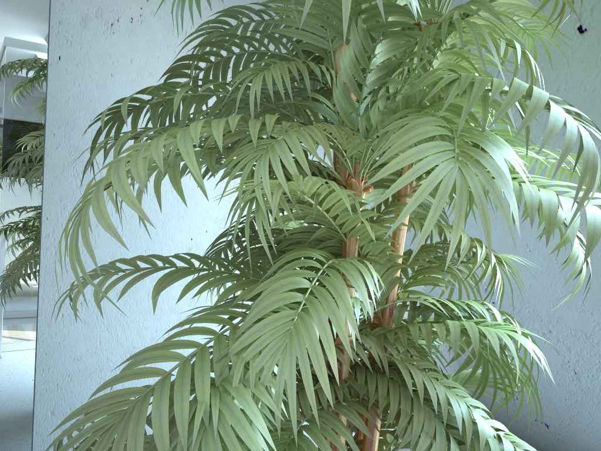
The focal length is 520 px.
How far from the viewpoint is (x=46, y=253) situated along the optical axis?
1607 mm

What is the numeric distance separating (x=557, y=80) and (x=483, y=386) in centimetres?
88

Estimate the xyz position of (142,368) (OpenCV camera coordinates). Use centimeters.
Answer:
(-19, 17, 61)

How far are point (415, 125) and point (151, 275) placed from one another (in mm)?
1422

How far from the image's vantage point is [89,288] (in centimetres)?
168

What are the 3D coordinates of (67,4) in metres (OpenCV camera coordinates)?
(-0.71, -0.67, 1.59)

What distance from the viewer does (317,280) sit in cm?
93

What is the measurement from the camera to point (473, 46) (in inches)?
29.5

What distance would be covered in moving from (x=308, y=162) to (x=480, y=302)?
1.67m

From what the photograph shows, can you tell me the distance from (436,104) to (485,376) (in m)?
0.51

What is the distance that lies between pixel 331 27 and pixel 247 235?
0.35 meters

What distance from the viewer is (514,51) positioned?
39.1 inches

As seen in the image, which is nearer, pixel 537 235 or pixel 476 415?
pixel 476 415

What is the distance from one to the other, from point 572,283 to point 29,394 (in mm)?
1809

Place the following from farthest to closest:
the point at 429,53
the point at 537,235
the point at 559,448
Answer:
the point at 559,448 > the point at 537,235 > the point at 429,53

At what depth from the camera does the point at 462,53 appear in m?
0.73

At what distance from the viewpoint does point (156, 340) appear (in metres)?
1.82

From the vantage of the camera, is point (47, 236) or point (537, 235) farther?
point (537, 235)

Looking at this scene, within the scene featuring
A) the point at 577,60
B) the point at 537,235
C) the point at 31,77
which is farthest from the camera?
the point at 537,235

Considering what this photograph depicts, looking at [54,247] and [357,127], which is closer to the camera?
[357,127]

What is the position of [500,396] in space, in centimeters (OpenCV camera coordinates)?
(41, 35, 108)

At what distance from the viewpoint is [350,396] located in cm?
87

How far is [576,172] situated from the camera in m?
1.03
